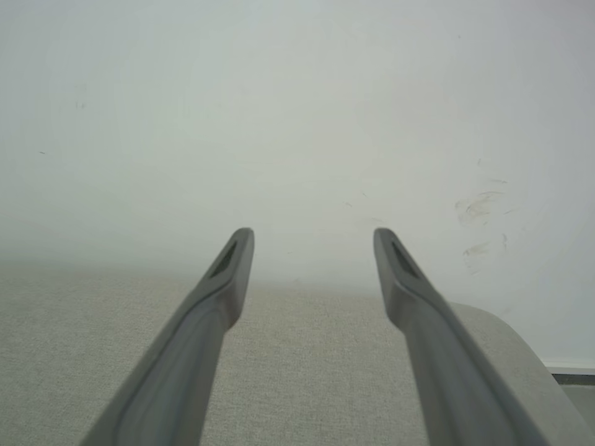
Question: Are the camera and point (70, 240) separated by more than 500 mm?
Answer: Yes

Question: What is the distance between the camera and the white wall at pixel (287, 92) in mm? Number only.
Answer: 501

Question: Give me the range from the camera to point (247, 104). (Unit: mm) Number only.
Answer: 517

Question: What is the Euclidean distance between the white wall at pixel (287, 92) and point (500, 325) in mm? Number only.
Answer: 505

